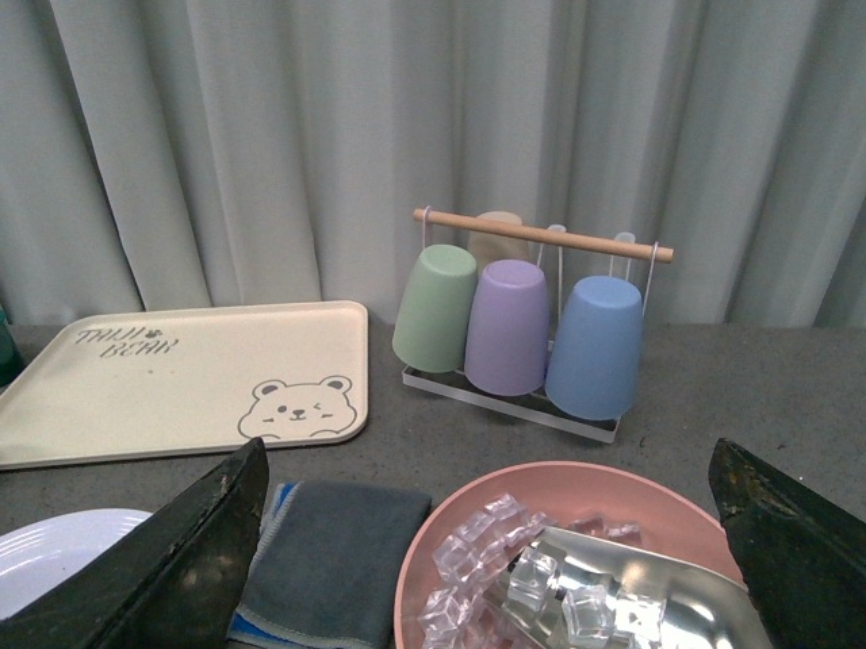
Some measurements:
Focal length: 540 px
Determine whether the plate seen at column 56, row 555 is within 20 centimetres of the end-effector fingertips. True or false?
false
